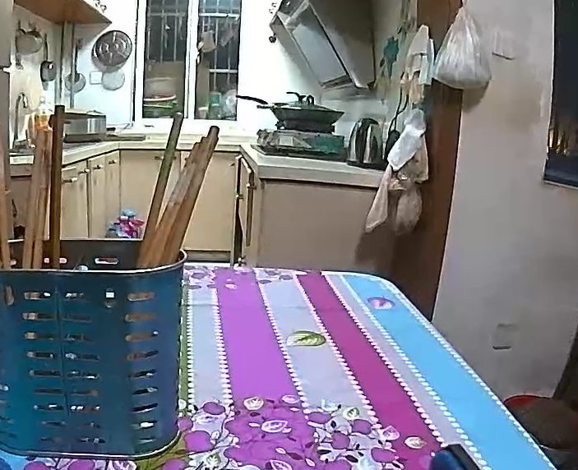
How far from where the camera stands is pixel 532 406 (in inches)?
63.00

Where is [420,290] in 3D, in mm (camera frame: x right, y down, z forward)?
(458, 181, 1705)

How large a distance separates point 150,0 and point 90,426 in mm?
3715

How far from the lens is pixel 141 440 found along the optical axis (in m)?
0.321

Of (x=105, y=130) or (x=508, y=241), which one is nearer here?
(x=508, y=241)

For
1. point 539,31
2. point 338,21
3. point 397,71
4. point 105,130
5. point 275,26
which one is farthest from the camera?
point 275,26

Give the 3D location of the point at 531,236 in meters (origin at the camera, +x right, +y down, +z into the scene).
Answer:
(0.854, -0.024, 1.633)

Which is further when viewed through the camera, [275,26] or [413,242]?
[275,26]

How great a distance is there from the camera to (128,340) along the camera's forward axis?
29.8cm

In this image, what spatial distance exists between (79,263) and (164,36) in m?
3.561

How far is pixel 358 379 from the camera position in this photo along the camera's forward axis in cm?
47.2

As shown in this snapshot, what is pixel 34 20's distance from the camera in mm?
2655

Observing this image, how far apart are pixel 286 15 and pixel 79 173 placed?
1498 millimetres

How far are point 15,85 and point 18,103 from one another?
0.122m

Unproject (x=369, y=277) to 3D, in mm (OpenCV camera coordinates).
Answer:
(127, 64, 788)

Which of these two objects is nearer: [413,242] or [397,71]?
[413,242]

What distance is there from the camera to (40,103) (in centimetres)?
290.3

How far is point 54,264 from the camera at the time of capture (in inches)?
13.23

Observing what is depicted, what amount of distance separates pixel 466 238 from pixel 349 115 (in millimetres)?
1206

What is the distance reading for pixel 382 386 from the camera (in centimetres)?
46.2

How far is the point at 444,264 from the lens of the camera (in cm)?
159.4

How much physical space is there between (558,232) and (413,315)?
4.255 ft

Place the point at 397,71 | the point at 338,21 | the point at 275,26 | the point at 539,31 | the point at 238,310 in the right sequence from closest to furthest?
the point at 238,310 → the point at 539,31 → the point at 397,71 → the point at 338,21 → the point at 275,26
